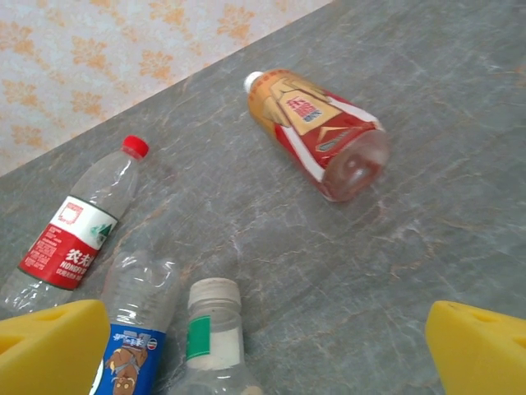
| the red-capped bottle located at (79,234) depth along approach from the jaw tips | 22.0 cm |
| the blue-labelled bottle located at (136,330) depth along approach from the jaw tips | 10.6 cm |
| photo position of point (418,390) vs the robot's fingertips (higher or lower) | lower |
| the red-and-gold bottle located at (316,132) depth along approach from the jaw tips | 18.2 cm |
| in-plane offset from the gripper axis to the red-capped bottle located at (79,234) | 20.1 cm left; 11.6 cm down |
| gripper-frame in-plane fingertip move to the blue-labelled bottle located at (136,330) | 10.1 cm left; 12.8 cm down |
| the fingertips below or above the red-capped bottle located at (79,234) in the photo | below |
